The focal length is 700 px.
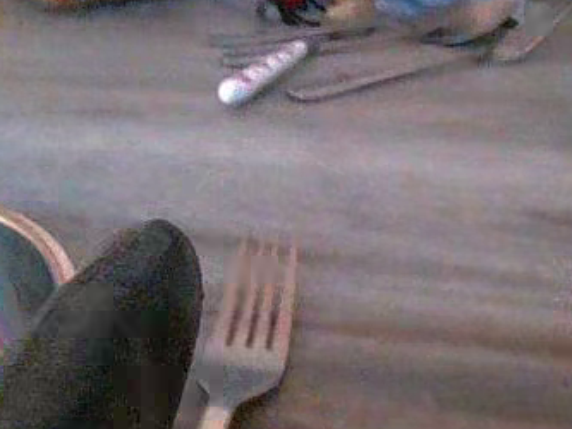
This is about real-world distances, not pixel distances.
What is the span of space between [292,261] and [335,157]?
79mm

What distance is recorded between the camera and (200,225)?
25.7cm

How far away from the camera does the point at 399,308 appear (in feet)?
0.714

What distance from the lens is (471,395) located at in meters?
0.187

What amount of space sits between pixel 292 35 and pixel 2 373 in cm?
37.5

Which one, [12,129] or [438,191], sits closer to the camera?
[438,191]

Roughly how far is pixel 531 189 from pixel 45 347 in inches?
9.54

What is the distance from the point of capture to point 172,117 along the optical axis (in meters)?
0.333

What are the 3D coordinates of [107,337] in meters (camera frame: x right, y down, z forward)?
(-0.018, 0.013, 0.073)

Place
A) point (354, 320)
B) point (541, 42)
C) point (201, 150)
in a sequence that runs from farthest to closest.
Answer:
point (541, 42) > point (201, 150) > point (354, 320)

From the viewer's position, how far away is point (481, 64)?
1.287ft

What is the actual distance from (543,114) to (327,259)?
16.4 cm

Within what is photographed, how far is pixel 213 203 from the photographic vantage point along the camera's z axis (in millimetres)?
269

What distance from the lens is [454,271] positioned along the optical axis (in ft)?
0.763

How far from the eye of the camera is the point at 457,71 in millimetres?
383

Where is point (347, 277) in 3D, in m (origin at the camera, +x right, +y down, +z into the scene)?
(0.021, 0.021, 0.230)

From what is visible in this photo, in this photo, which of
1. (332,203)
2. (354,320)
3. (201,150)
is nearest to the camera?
(354,320)

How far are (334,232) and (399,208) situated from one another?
0.100ft

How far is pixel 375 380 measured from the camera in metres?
0.192

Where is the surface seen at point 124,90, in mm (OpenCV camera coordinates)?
(-81, -63, 360)

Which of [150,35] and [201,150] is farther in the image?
[150,35]

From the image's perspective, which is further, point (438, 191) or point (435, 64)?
point (435, 64)

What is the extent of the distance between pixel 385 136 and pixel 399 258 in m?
0.093
